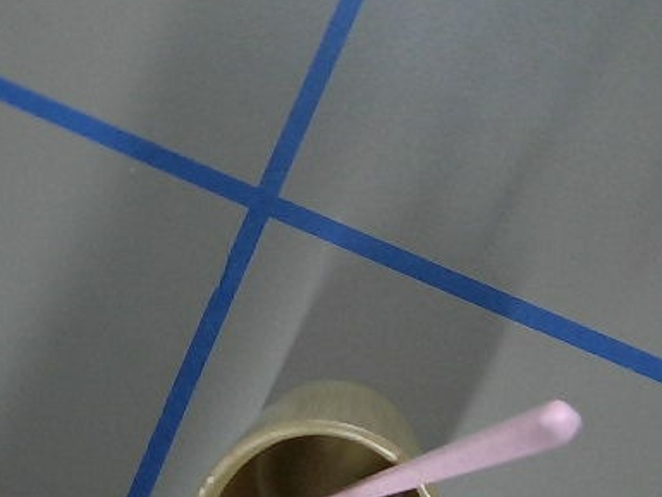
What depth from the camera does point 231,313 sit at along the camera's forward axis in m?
0.37

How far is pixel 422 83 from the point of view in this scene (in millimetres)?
366

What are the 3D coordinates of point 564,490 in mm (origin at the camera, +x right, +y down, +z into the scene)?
(106, 110, 355)

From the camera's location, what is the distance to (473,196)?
363 mm

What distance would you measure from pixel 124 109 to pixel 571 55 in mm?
205

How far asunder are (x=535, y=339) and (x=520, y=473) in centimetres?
6.1

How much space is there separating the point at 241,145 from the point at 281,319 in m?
0.08

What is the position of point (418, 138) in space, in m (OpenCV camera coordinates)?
(0.040, -0.050, 0.365)

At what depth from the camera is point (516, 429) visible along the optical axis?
0.16m

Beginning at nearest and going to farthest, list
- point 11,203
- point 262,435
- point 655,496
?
point 262,435 < point 655,496 < point 11,203

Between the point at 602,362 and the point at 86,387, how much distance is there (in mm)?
238

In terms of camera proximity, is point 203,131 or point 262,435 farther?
point 203,131

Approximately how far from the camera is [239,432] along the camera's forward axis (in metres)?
0.36

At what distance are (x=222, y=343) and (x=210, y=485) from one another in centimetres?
13.2

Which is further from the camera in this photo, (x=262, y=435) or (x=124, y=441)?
(x=124, y=441)

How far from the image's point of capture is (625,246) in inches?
14.10

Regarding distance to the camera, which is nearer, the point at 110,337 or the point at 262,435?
the point at 262,435

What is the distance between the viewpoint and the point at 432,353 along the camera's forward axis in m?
0.36

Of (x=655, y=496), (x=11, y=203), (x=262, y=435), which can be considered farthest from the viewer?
(x=11, y=203)

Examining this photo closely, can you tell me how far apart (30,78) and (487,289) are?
0.23 metres

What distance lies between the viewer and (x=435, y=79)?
0.37 m

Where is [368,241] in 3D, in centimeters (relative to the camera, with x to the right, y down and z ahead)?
(1.7, -0.3, 36.5)

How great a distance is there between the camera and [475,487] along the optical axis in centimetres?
35.7
